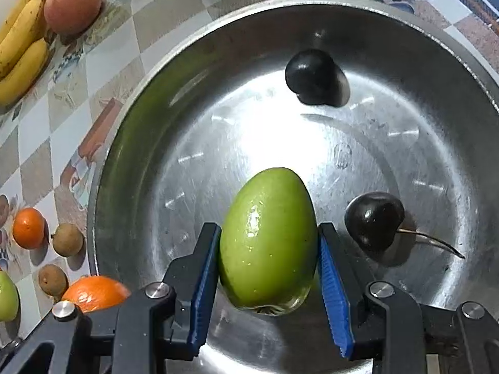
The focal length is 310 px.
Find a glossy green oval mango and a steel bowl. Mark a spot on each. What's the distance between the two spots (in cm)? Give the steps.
Glossy green oval mango: at (270, 229), depth ≈ 10.1 cm
Steel bowl: at (424, 128), depth ≈ 14.7 cm
Offset across the image ≈ 8.9 cm
Depth offset = 14.7 − 10.1 = 4.6 cm
Distance = √(offset across the image² + depth offset²) = √(8.9² + 4.6²) = 10.0 cm
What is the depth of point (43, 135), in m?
0.269
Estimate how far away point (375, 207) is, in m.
0.129
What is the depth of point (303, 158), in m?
0.169
